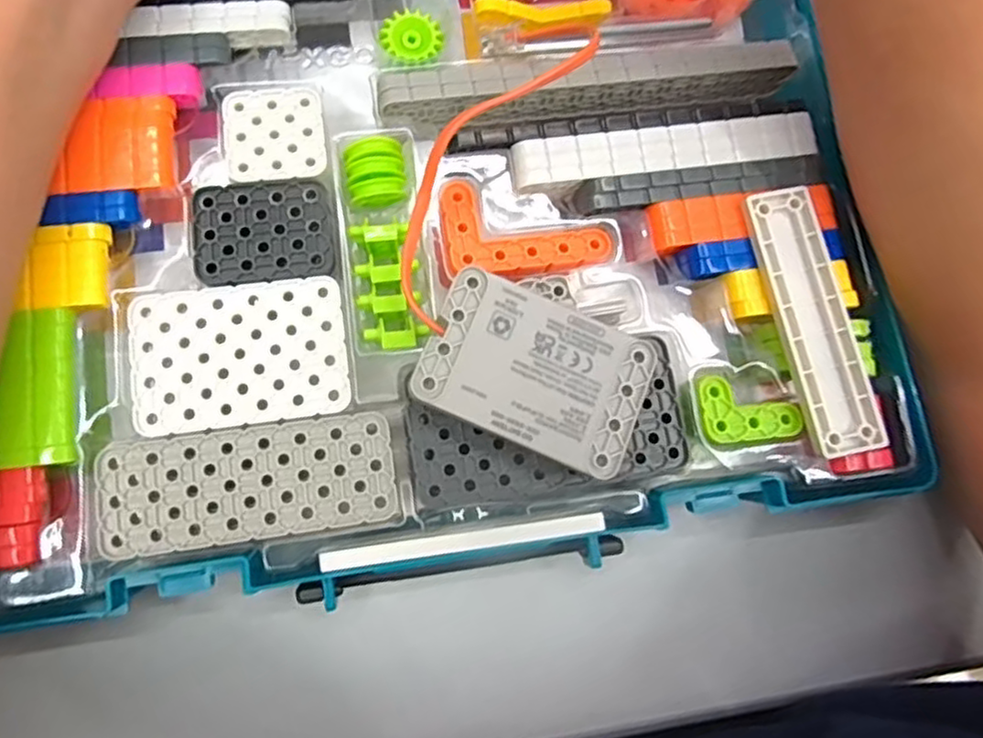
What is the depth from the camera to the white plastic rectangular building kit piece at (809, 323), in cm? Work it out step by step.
Edge pixels: (770, 191), (856, 455)
Physical size across the line of sight ≈ 10.5 cm
Size in pixels = sqrt((856 - 770)^2 + (455 - 191)^2) = 278 px
Focal length ≈ 690 px
Depth = focal length * physical size / size in pixels = 690 * 10.5 / 278 = 26.1 cm
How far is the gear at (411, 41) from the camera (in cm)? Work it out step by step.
Edge pixels: (376, 38), (445, 38)
Physical size across the line of sight ≈ 2.9 cm
Size in pixels = 445 - 376 = 69 px
Depth = focal length * physical size / size in pixels = 690 * 2.9 / 69 = 29.0 cm
